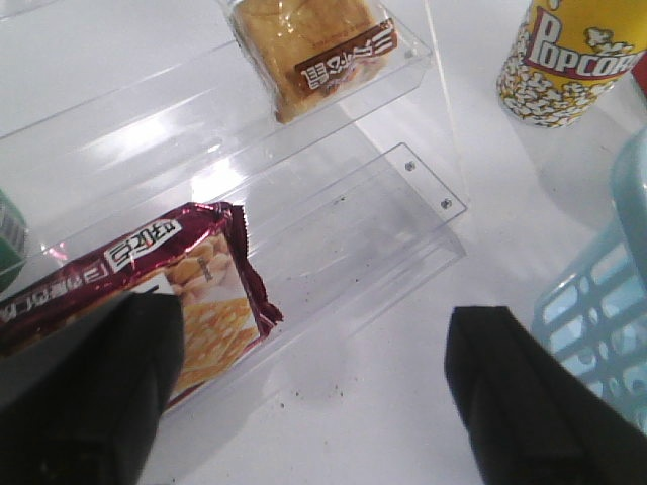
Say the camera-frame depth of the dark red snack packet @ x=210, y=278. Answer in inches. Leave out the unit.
10.5
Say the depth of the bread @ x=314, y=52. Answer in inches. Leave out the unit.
10.9
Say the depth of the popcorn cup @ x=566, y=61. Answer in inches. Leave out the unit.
15.9
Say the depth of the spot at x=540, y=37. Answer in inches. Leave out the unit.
16.2
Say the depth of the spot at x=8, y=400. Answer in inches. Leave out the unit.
2.7
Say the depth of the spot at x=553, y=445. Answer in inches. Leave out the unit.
2.7
